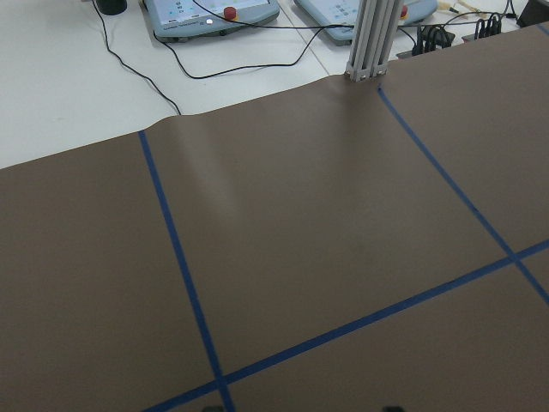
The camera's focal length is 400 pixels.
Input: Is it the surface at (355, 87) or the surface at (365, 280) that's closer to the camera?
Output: The surface at (365, 280).
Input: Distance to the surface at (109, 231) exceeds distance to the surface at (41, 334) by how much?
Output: 72mm.
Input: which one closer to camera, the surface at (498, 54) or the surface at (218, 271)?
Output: The surface at (218, 271).
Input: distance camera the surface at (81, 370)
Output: 443mm.
